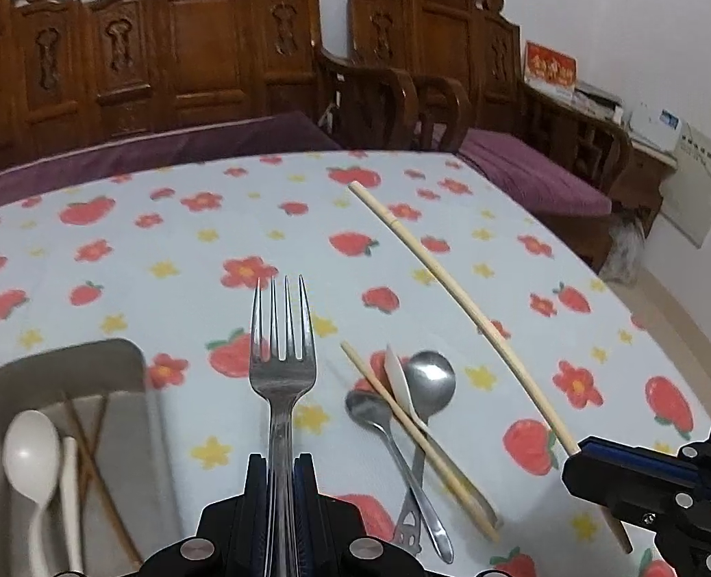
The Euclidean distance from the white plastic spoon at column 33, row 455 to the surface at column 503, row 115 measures 170.4 cm.
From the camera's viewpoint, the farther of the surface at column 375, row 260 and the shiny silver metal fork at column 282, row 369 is the surface at column 375, row 260.
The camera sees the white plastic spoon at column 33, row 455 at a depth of 19.3 cm.
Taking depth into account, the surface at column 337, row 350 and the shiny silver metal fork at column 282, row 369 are 18.9 cm apart.
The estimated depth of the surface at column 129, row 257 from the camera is 40.4 cm.
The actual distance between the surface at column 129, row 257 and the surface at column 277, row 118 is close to 91.7 cm.
